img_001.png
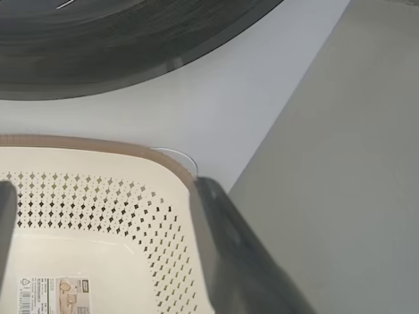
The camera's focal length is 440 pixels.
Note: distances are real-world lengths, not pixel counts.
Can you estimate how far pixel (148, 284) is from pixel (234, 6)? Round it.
It's about 0.32 metres.
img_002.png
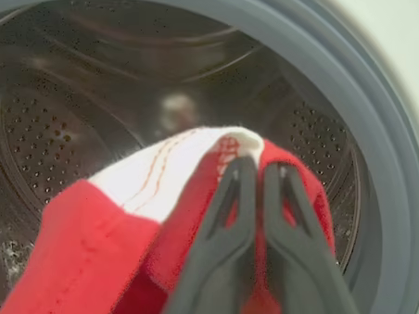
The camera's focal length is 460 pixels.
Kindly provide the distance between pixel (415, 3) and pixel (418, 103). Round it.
My estimate is 0.05 metres.
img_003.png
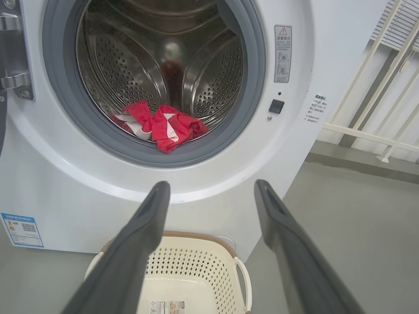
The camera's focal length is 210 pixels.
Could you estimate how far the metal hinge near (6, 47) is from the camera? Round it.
The camera is 0.24 metres from the metal hinge near (6, 47).
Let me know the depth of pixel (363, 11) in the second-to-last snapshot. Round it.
Close to 0.18 metres.
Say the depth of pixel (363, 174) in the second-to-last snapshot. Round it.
The depth is 0.22 metres.
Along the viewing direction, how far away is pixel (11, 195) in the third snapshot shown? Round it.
Looks like 0.37 metres.
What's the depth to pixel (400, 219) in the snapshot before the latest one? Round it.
Around 0.22 metres.
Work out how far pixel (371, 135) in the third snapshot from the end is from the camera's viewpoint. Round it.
It's 0.76 metres away.
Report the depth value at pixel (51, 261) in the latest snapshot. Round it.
Roughly 0.47 metres from the viewpoint.
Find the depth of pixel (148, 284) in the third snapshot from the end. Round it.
Maybe 0.48 metres.
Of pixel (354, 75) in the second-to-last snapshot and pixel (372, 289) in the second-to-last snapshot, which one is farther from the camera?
Pixel (372, 289) in the second-to-last snapshot.
